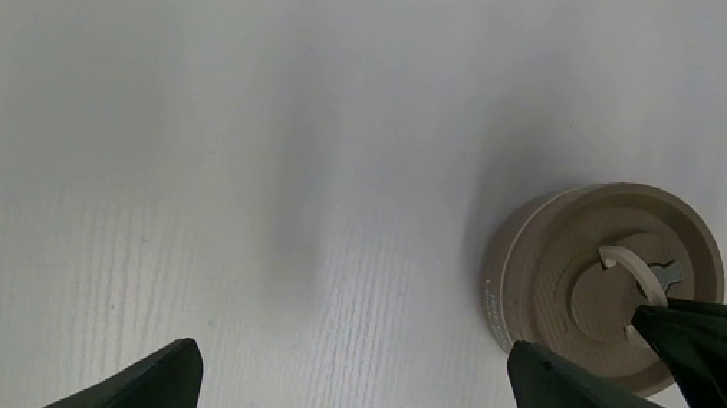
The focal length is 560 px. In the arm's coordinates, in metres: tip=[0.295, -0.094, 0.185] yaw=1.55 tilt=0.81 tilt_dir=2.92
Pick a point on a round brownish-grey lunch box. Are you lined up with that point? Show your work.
Round brownish-grey lunch box: at (582, 255)
Spot straight below the gripper: (298, 295)
Error right in the picture: about 0.137 m
Error up in the picture: about 0.026 m
Picture right, in the arm's axes = (cos(yaw), sin(yaw)) = (cos(1.55), sin(1.55)) = (0.021, 1.000)
Picture up, in the arm's axes = (-sin(yaw), cos(yaw)) = (-1.000, 0.021)
Move = error right * picture right + error up * picture up = 0.137 * (0.021, 1.000) + 0.026 * (-1.000, 0.021) = (-0.023, 0.138) m
Target = tip + move = (0.295, -0.094) + (-0.023, 0.138) = (0.272, 0.044) m
Distance to move = sqrt((-0.023)^2 + 0.138^2) = 0.140 m
Lined up (within 0.02 m)? 0.140 >= 0.02, so no
